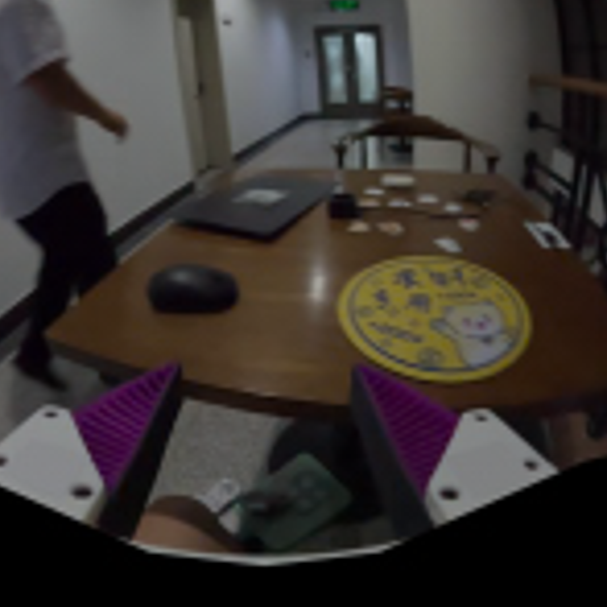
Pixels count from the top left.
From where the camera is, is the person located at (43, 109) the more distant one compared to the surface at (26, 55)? Yep
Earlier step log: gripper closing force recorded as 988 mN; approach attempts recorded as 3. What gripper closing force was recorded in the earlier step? 988 mN
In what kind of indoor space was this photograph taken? A corridor or hallway
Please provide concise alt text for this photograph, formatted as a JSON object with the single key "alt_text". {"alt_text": "View from between two gripper fingers towards a table holding several objects, with a passer-by on the left."}
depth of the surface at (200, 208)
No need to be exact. 619 mm
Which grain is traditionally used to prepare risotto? Rice
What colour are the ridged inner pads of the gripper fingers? Purple
